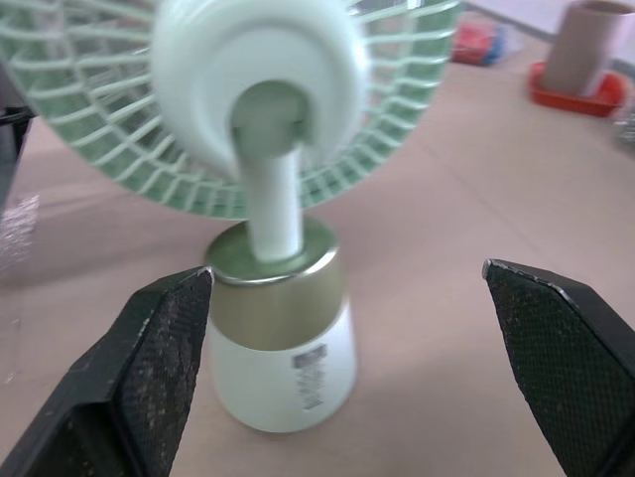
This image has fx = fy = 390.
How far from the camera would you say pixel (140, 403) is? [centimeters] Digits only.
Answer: 6.1
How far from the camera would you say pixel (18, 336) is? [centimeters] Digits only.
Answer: 24.0
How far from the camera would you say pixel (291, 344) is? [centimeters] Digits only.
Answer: 17.0
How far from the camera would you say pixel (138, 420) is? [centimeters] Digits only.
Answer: 6.0
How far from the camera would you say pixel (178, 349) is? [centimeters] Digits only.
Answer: 7.7
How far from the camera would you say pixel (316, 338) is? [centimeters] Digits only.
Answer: 17.5
